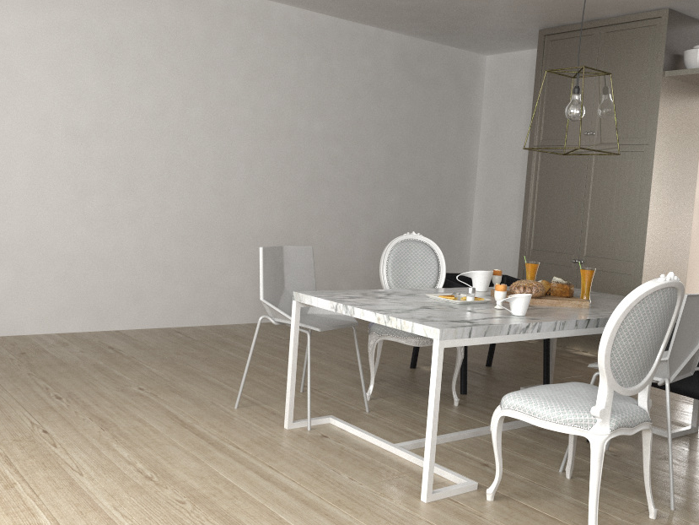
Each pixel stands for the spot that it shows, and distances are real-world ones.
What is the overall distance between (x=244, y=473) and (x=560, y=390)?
1.13 m

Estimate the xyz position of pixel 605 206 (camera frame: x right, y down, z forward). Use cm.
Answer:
(181, -40, 528)

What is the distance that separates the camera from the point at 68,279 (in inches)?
187

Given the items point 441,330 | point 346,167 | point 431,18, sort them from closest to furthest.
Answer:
point 441,330 → point 431,18 → point 346,167

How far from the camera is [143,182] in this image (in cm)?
498

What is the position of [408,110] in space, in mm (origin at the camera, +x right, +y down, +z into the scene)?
(501, -1292, 6327)

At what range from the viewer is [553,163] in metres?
5.63

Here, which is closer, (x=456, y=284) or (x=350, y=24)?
(x=456, y=284)

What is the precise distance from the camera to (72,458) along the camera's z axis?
2.65 metres

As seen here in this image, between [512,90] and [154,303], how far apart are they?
3613 millimetres

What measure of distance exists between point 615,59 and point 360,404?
3202 mm

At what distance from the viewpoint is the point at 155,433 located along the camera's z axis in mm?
2980

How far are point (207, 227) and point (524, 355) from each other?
238 centimetres

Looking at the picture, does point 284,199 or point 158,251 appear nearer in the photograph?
point 158,251

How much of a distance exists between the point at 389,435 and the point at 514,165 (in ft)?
13.0

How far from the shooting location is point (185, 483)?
251 centimetres

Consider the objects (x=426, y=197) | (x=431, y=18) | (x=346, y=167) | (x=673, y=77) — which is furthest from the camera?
(x=426, y=197)

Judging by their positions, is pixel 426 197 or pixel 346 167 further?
pixel 426 197

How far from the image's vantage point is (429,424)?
248cm

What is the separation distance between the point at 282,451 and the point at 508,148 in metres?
4.45

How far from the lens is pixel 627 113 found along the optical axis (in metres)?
5.14

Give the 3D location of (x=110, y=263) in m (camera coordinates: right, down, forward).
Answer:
(-1.57, 0.01, 4.90)

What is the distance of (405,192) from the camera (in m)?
6.41
